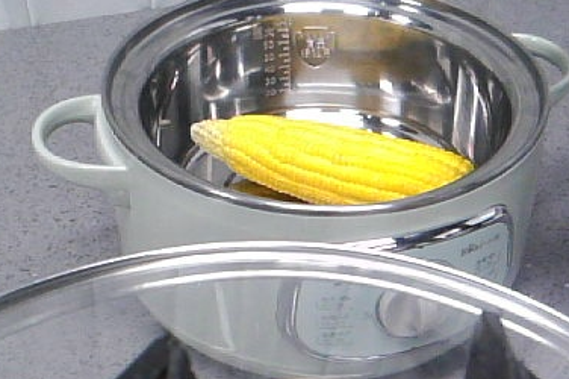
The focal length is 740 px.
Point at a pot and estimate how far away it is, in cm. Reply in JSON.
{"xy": [354, 53], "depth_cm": 49.5}
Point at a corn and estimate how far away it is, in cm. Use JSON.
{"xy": [318, 162], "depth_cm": 41.8}
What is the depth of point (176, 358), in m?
0.111
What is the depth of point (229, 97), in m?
0.485
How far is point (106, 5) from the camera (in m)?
0.730
